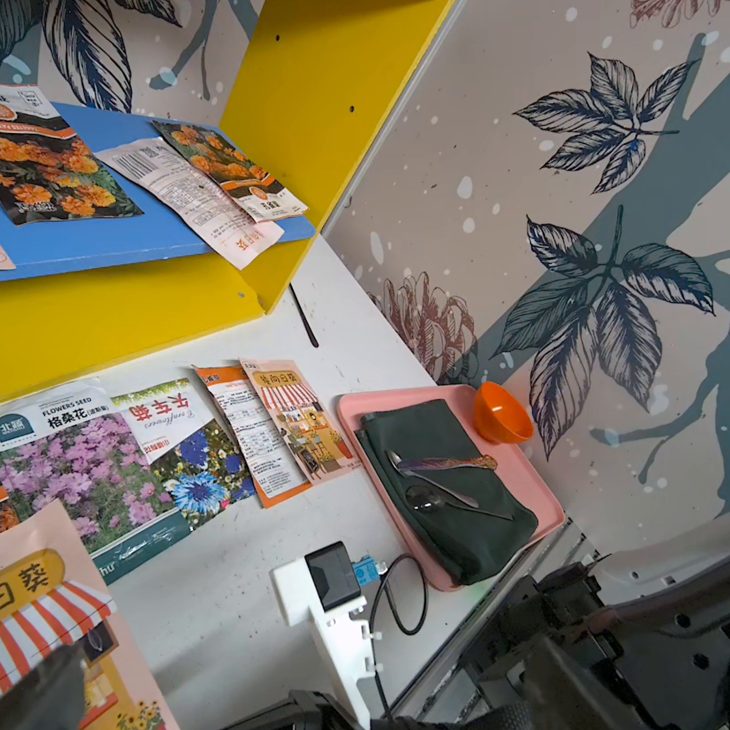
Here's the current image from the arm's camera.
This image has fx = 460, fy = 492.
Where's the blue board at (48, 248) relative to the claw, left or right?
left
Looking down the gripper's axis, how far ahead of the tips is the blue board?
27.7 cm
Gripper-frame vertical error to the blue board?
3.0 cm up
